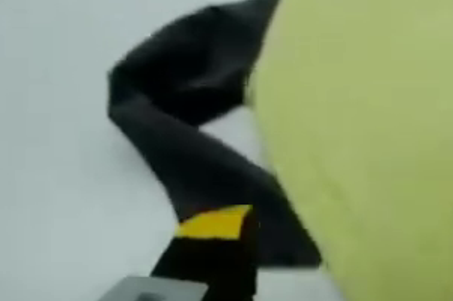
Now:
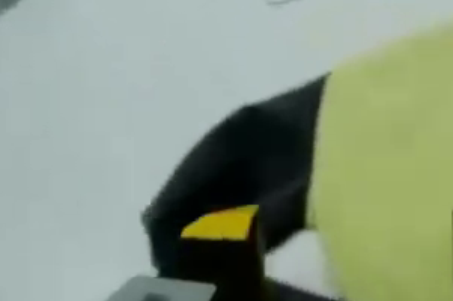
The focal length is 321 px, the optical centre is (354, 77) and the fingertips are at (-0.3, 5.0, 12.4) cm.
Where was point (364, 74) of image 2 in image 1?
out of view
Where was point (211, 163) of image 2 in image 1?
[170, 42]
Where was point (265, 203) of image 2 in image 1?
[213, 79]
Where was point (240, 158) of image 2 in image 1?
[197, 44]
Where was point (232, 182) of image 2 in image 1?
[187, 59]
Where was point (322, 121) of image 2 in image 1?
[274, 23]
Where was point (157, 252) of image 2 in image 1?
[113, 99]
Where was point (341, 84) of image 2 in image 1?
out of view
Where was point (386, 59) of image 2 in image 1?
out of view
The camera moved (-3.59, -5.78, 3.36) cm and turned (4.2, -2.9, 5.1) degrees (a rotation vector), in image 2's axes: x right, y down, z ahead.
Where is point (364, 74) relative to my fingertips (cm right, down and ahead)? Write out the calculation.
Same point in image 1: out of view, so can't triangulate
Depth ≈ 30.2 cm
Right of the camera = (x - centre x) * depth / focal length = (364 - 354) * 30.2 / 321 = 0.9 cm
Down from the camera = (y - centre y) * depth / focal length = (74 - 77) * 30.2 / 321 = -0.3 cm
From the fingertips = (right, down, depth) - fingertips = (0.9, -0.3, 30.2) - (-0.3, 5.0, 12.4) = (1.2, -5.3, 17.8) cm
Between the fingers? no
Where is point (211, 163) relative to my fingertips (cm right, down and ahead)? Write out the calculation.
Same point in image 1: (170, 42)
Lens distortion: too large to triangulate
Depth ≈ 20.2 cm
Right of the camera ≈ -10.0 cm
Down from the camera ≈ 6.0 cm
From the fingertips = (right, down, depth) - fingertips = (-10.0, 6.0, 20.2) - (-0.3, 5.0, 12.4) = (-9.7, 1.0, 7.8) cm
Between the fingers? no
